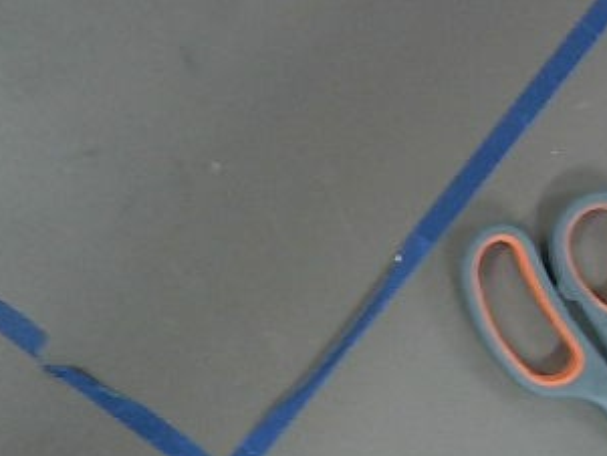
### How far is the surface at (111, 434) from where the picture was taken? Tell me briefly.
The surface at (111, 434) appears at a camera distance of 13.6in.

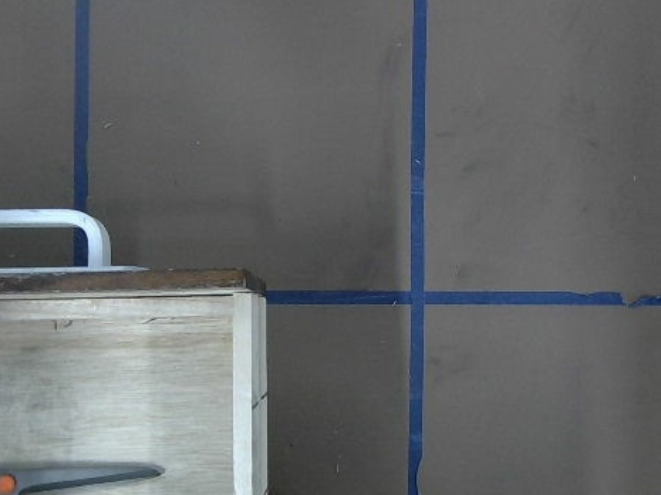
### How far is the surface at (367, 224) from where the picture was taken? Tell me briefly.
The surface at (367, 224) appears at a camera distance of 18.7in.

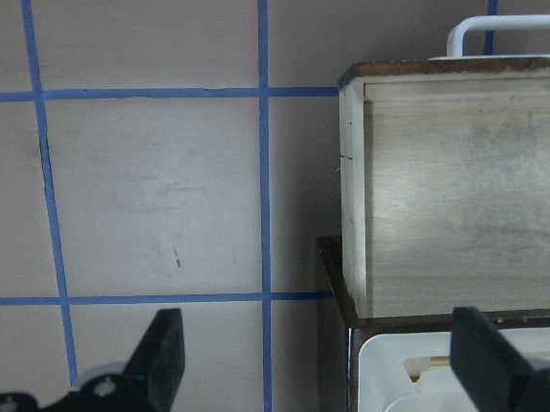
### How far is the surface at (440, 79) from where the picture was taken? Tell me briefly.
The surface at (440, 79) appears at a camera distance of 13.2in.

